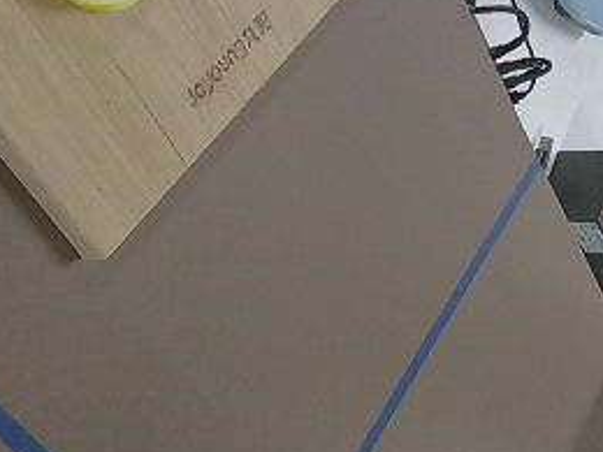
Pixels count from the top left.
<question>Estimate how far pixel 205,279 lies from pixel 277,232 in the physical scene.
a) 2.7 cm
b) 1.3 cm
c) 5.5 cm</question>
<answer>c) 5.5 cm</answer>
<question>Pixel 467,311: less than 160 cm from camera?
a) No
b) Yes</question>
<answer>b) Yes</answer>
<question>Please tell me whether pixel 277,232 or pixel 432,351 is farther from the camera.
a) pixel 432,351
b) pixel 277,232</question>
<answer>a) pixel 432,351</answer>
